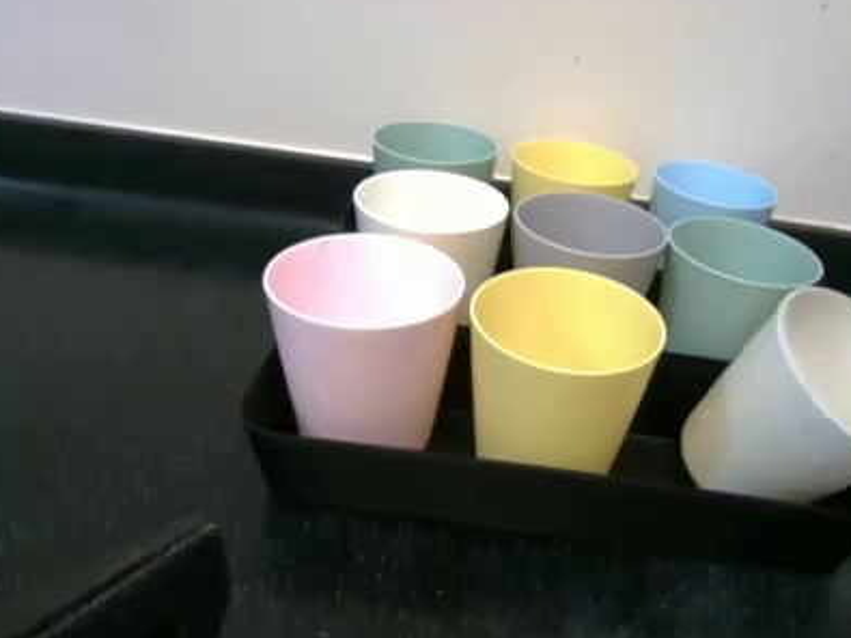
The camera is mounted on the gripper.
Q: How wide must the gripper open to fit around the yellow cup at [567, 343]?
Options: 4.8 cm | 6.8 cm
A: 6.8 cm
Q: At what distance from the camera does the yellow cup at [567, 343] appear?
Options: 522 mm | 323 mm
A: 323 mm
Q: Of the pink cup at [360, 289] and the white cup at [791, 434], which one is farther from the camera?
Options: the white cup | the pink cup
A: the pink cup
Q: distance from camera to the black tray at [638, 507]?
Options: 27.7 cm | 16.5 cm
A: 27.7 cm
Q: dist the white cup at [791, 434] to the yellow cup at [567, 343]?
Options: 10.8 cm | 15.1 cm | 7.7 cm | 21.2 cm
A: 10.8 cm
